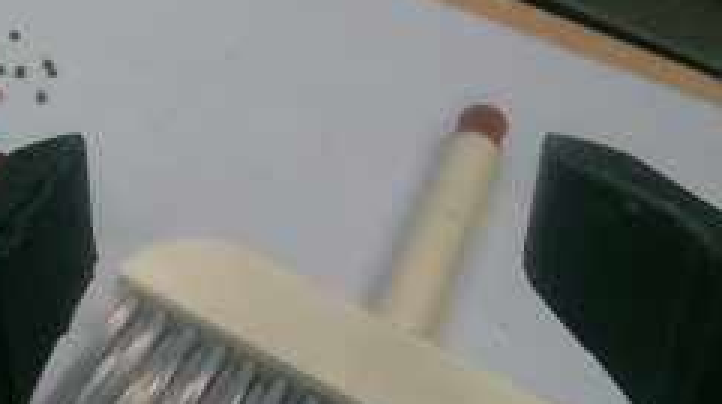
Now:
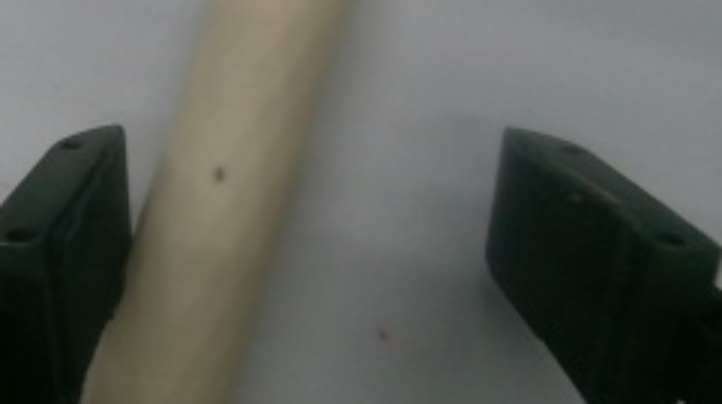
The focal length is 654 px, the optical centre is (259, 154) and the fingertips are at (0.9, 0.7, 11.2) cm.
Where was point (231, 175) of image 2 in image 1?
[456, 216]
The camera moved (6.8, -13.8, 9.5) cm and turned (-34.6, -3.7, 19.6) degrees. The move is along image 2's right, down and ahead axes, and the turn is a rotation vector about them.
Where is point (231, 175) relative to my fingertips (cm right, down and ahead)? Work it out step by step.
Same point in image 1: (456, 216)
Lens distortion: small
Corrected for the turn = (456, 216) rotated by (34.6, 3.7, -19.6) degrees = (477, -307)
Shift in y = -307 - 175 = -482 px
Pixels from centre = -307 - 154 = -461 px
Depth = (focal length * move down - pixels from centre * move ahead) / shift = (654 * (-13.8) - (-461) * 9.5) / (-482) = (-9025.2 - (-4379.5)) / (-482) = -4645.7 / (-482) = 9.6 cm
Right of the camera = (x - centre x) * depth / focal length = (231 - 259) * 9.6 / 654 = -0.4 cm
Down from the camera = (y - centre y) * depth / focal length = (175 - 154) * 9.6 / 654 = 0.3 cm
From the fingertips = (right, down, depth) - fingertips = (-0.4, 0.3, 9.6) - (0.9, 0.7, 11.2) = (-1.3, -0.4, -1.6) cm
Between the fingers? yes
